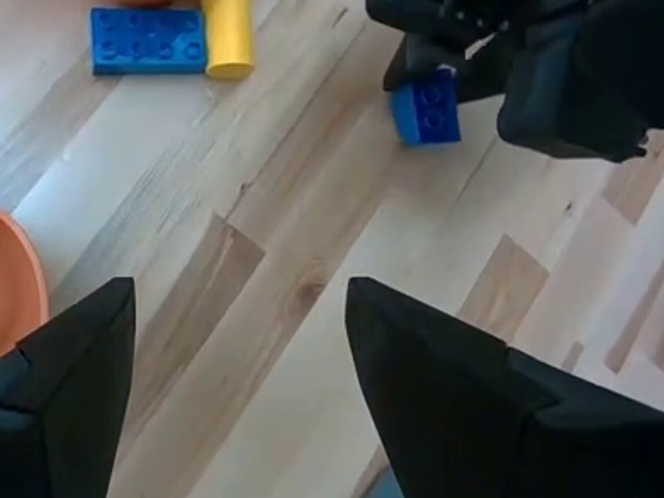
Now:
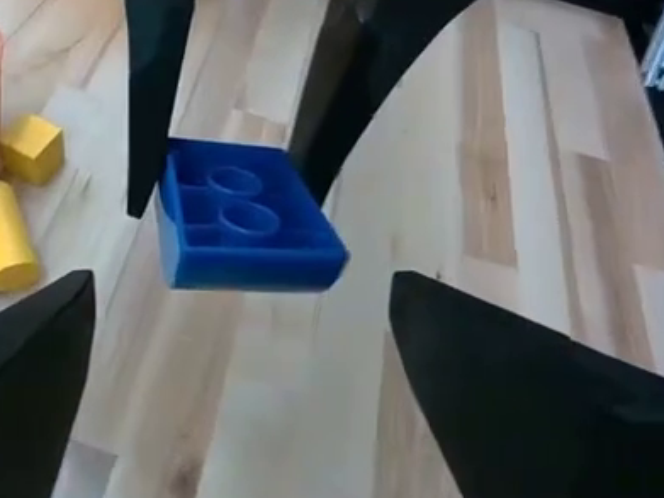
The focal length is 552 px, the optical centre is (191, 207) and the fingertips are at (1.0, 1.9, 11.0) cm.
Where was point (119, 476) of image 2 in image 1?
[263, 270]
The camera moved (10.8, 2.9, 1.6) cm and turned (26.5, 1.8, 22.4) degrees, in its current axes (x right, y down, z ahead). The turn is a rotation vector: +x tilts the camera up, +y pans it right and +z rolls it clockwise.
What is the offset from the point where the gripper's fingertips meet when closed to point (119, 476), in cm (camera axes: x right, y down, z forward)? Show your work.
Same point in image 1: (263, 270)
Lens distortion: small
Without the rotation = (263, 270) rotated by (-26.5, -1.8, -22.4) degrees = (333, 519)
Disparity in x = 333 − 119 = 214 px
Pixels from centre = 333 − 191 = 142 px
Depth = (focal length × move right − pixels from centre × move ahead) ÷ disparity = (552 × 10.8 − 142 × 1.6) ÷ 214 = (5961.6 − 227.2) ÷ 214 = 5734.4 ÷ 214 = 26.8 cm
Right of the camera = (x − centre x) × depth ÷ focal length = (119 − 191) × 26.8 ÷ 552 = -3.5 cm
Down from the camera = (y − centre y) × depth ÷ focal length = (476 − 207) × 26.8 ÷ 552 = 13.1 cm
From the fingertips = (right, down, depth) − fingertips = (-3.5, 13.1, 26.8) − (1.0, 1.9, 11.0) = (-4.5, 11.2, 15.8) cm
Would closing now pinch that exact spot? no
